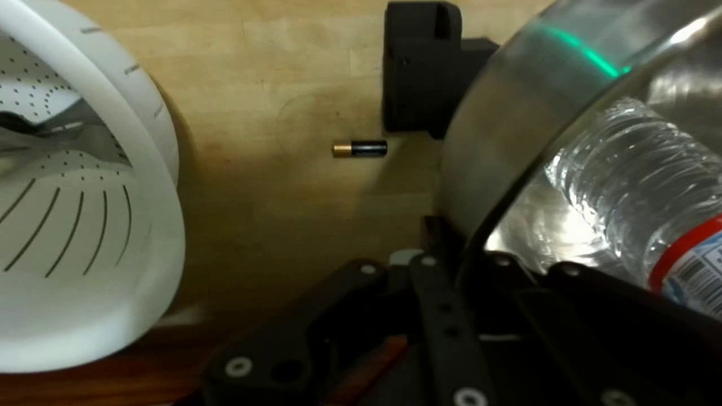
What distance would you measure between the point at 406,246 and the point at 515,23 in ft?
0.783

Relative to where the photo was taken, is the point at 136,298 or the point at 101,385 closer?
the point at 136,298

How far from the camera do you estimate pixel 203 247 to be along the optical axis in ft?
1.436

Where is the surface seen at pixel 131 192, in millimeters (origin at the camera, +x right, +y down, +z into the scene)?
(-208, -11, 371)

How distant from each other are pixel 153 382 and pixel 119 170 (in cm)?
18.3

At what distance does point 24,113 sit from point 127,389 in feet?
0.741

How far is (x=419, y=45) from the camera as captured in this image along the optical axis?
32.0 cm

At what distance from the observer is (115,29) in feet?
1.052

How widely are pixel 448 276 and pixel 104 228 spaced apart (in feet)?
1.132

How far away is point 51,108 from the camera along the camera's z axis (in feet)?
1.026

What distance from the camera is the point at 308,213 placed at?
42.4 centimetres

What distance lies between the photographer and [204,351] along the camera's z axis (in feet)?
1.159

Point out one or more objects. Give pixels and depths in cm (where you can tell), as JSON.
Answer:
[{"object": "white slotted bowl", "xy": [146, 236]}, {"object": "battery", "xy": [362, 148], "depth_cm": 38.2}, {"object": "tabletop", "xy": [270, 101], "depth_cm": 35.9}, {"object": "black block", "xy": [421, 73], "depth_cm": 33.0}]

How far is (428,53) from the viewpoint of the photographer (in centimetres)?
32.3

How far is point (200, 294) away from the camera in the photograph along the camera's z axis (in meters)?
0.473

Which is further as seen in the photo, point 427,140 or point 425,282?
point 427,140

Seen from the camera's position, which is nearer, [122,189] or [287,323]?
[287,323]

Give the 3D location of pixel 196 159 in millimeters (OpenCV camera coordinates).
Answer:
(-155, -42, 384)
